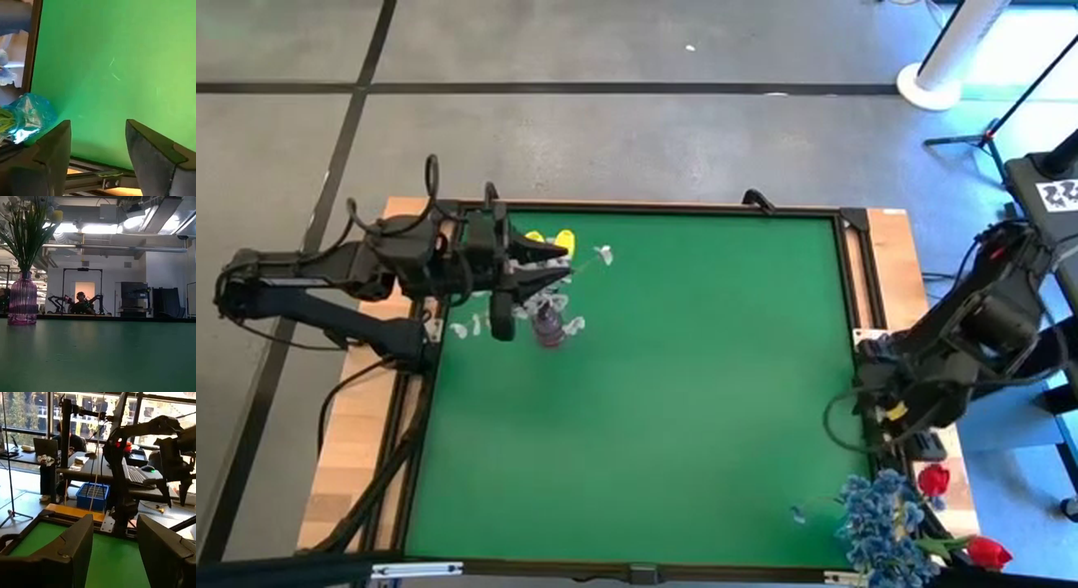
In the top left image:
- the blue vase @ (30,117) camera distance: 10.3 inches
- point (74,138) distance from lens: 14.2 inches
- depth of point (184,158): 2.5 inches
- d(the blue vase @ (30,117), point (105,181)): 6.0 inches
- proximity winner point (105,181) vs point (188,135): point (105,181)
